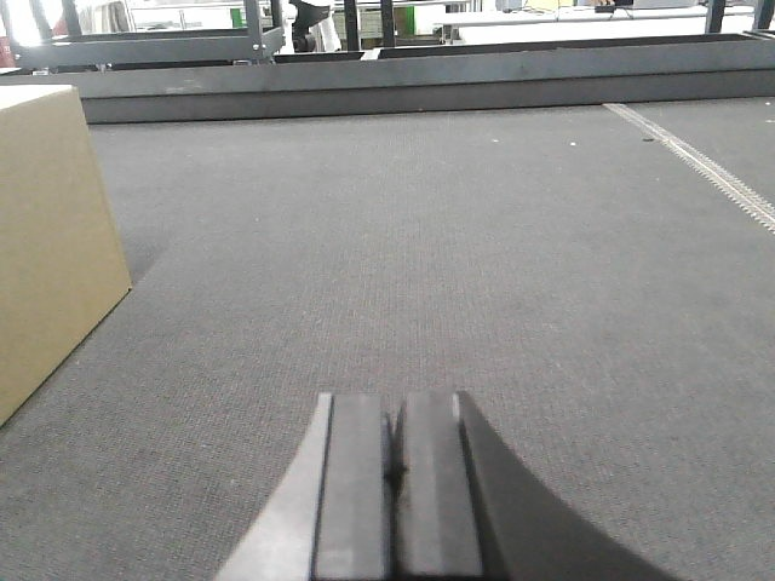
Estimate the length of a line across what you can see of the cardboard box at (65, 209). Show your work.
True size ≈ 16.8 cm
Edges: (65, 86), (65, 357)
Apparent size = 357 − 86 = 271 px
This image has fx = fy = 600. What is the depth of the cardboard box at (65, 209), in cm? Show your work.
Distance = focal length × true size / apparent size = 600 × 16.8 / 271 = 37.2 cm
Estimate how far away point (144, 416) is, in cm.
32.9
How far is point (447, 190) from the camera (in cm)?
60.8
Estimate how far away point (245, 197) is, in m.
0.631
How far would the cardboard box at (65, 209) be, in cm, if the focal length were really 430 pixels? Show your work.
Distance = focal length × true size / apparent size = 430 × 16.8 / 271 = 26.7 cm
